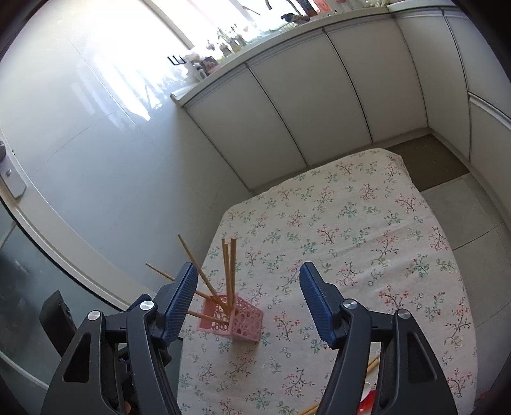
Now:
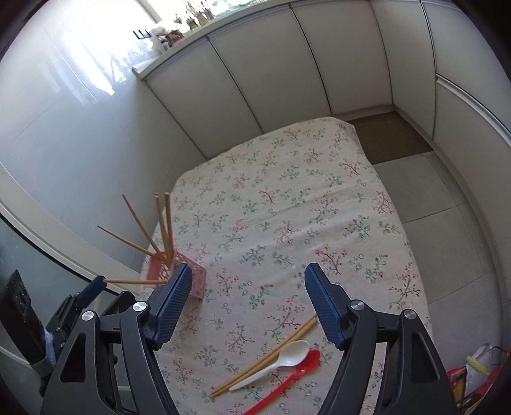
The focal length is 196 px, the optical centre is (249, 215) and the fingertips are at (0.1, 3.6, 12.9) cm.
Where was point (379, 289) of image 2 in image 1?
[436, 326]
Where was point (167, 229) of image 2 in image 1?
[230, 275]
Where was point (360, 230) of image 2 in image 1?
[420, 269]
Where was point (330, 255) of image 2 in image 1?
[393, 296]
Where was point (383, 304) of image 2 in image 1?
[439, 340]
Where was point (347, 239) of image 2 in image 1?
[408, 279]
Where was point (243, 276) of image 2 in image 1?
[304, 320]
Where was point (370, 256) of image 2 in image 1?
[429, 295]
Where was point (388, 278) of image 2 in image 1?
[444, 315]
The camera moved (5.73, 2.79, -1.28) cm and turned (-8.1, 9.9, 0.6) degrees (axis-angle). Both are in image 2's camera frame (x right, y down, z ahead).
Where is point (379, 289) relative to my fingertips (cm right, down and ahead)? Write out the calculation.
In image 1: (436, 326)
Lens distortion: too large to triangulate
Depth by eye ≈ 23.8 cm
Right of the camera ≈ 19.9 cm
Down from the camera ≈ 11.4 cm
Offset = (right, down, depth) - fingertips = (19.9, 11.4, 23.8) - (0.1, 3.6, 12.9) = (19.8, 7.8, 10.9) cm
If I closed now, would that point be between the fingertips? no
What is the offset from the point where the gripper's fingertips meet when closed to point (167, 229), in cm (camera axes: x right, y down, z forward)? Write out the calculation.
In image 1: (230, 275)
Lens distortion: too large to triangulate
Depth by eye ≈ 30.8 cm
Right of the camera ≈ -13.7 cm
Down from the camera ≈ 2.3 cm
Offset = (right, down, depth) - fingertips = (-13.7, 2.3, 30.8) - (0.1, 3.6, 12.9) = (-13.8, -1.3, 17.9) cm
If I closed now, would that point be between the fingertips? no
